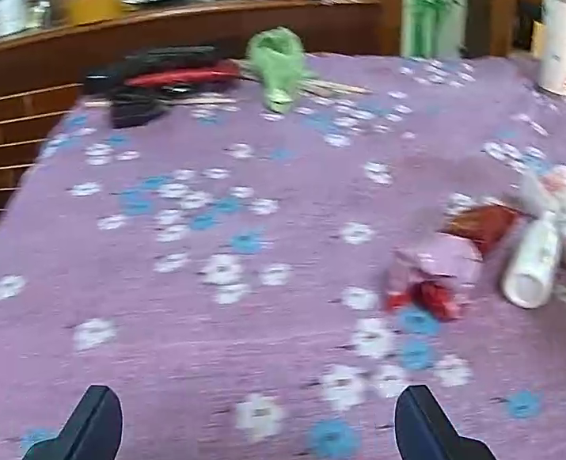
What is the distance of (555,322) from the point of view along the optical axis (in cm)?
26.7

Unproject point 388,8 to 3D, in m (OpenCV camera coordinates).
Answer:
(0.210, -0.439, 0.877)

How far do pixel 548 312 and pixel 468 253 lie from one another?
76 millimetres

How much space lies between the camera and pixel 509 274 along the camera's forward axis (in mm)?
279

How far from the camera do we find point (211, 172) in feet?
1.42

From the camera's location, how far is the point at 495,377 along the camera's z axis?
0.24m

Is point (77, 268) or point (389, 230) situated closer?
point (77, 268)

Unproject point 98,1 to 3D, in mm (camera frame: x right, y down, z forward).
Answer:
(-326, -419, 768)

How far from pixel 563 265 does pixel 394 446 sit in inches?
7.93

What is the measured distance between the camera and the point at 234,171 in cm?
43.3

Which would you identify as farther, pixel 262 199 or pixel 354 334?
pixel 262 199

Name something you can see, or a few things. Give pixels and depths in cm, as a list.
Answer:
- white bag (560, 199): 33.4 cm
- pink wrapper (441, 262): 25.4 cm
- bottle (532, 262): 27.2 cm

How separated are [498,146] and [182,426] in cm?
42.5

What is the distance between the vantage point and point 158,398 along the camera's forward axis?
229mm

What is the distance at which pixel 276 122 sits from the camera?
0.53 m

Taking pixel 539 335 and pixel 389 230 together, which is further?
pixel 389 230

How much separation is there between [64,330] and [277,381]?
133mm

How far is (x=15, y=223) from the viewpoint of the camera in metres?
0.37
